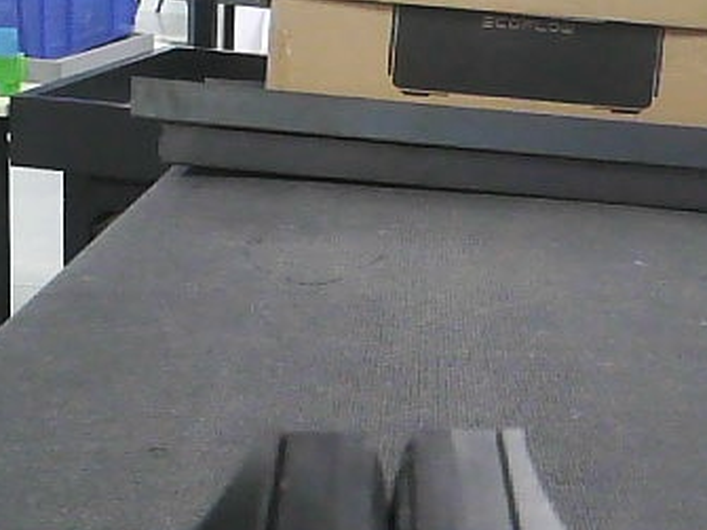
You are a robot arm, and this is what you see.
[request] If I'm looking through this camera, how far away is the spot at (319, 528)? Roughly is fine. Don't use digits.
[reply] four inches
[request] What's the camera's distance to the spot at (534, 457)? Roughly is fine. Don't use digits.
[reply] twenty inches
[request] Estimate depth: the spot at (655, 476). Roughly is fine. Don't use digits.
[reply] nineteen inches
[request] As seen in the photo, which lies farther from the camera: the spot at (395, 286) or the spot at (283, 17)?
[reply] the spot at (283, 17)
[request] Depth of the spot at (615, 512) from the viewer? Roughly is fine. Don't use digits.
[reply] eighteen inches
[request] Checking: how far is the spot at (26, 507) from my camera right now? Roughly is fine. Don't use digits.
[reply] seventeen inches
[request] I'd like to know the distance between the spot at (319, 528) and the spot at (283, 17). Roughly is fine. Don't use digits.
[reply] thirty-five inches
